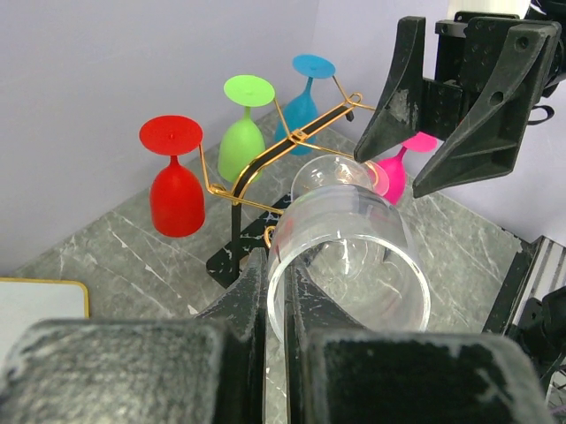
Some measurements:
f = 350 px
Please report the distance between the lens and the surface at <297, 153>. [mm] About 691 mm.
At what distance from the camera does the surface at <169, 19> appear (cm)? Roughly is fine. About 57 cm.
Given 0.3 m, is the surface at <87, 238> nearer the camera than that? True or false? False.
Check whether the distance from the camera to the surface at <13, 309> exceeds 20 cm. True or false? True.
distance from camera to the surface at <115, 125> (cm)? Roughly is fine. About 61 cm.
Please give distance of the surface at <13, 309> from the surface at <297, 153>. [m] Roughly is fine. About 0.53 m.
